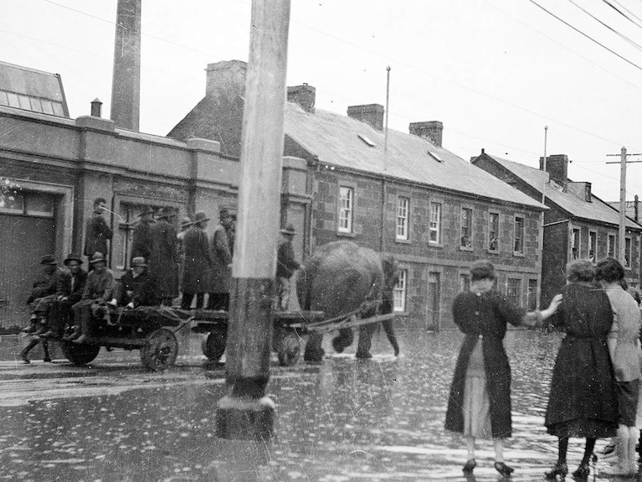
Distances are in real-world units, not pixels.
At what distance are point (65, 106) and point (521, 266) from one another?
20524 millimetres

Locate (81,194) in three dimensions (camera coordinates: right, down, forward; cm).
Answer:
(-629, -123, 2170)

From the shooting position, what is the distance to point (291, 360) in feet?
43.0

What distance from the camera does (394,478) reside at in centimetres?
603

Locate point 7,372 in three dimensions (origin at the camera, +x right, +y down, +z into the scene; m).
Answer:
(-4.21, 1.77, 11.12)

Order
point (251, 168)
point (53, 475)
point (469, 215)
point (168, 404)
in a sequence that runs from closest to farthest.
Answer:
1. point (53, 475)
2. point (251, 168)
3. point (168, 404)
4. point (469, 215)

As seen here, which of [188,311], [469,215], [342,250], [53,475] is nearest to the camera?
[53,475]

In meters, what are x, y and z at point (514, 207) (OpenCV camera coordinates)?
(8.44, -1.46, 36.12)

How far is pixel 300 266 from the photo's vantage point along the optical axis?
14108 mm

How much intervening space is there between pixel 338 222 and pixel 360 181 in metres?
1.55

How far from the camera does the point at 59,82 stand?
1052 inches

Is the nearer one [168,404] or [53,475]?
[53,475]

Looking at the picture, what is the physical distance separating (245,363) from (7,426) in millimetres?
2275

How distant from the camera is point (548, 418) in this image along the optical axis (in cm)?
669

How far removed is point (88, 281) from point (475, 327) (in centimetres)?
682

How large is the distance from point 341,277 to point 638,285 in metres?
43.1

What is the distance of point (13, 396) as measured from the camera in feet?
29.4

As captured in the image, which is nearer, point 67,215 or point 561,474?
point 561,474

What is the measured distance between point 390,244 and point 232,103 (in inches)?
343

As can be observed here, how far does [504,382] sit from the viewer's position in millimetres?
6478

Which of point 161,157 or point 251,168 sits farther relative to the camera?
point 161,157

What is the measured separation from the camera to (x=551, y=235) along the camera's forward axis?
4251 centimetres

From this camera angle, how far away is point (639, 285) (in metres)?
53.1
